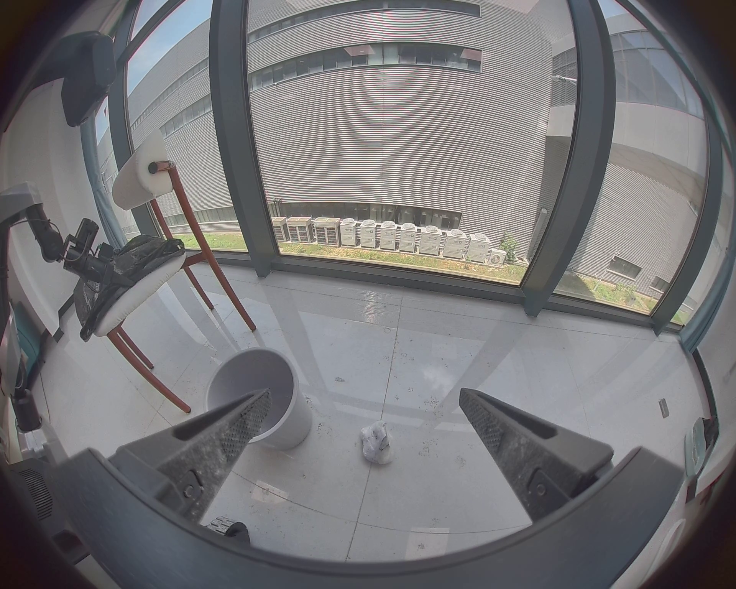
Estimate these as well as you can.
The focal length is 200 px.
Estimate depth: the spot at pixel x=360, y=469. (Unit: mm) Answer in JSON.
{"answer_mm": 428}
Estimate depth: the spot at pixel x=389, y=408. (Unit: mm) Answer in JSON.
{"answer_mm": 565}
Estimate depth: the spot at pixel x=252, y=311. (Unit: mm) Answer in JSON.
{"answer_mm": 874}
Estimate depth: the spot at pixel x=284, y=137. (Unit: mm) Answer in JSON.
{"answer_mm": 736}
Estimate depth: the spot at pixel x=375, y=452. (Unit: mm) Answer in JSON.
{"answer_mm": 435}
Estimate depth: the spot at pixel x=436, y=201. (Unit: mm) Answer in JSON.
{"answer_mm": 804}
